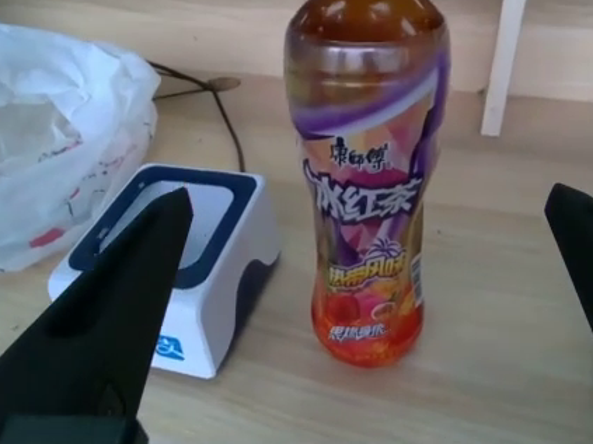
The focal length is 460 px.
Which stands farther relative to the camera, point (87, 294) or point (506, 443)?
point (506, 443)

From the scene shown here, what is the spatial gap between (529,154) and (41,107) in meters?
0.484

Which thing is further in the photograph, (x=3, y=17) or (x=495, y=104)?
(x=3, y=17)

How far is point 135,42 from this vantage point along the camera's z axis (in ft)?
1.998

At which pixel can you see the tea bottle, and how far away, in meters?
[366, 177], 0.168 meters

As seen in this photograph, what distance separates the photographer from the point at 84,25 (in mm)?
623

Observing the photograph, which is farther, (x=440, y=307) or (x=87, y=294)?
(x=440, y=307)

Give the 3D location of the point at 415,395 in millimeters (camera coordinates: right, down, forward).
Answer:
(63, 92, 238)

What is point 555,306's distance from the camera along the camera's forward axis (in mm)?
267

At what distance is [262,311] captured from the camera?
295 millimetres

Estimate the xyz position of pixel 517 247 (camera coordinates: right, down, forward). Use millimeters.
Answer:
(154, 18, 307)

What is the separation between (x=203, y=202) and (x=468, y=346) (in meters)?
0.179

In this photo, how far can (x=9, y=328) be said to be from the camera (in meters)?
0.311

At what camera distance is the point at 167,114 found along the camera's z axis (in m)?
0.550

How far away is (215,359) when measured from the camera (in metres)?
0.251

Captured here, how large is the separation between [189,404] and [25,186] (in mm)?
223

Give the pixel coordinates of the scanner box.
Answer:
(178, 283)

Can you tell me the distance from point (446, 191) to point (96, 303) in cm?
32.1

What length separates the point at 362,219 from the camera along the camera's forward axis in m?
0.184
